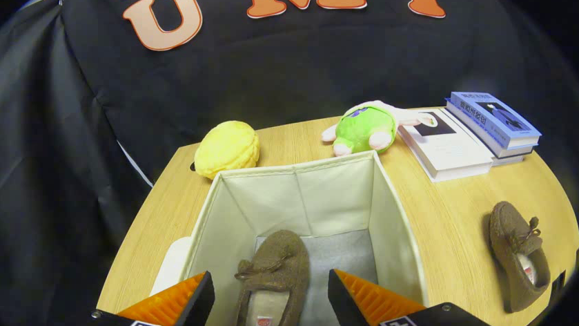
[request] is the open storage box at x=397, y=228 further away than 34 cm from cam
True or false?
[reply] False
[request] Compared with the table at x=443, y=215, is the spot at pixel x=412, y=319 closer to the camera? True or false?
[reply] True
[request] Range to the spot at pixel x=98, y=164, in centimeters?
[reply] Roughly 59.7 cm
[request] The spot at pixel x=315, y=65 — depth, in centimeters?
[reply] Roughly 64.1 cm
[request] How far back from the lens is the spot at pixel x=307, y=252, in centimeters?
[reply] Roughly 30.4 cm
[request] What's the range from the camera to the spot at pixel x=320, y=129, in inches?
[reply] Roughly 24.5 in
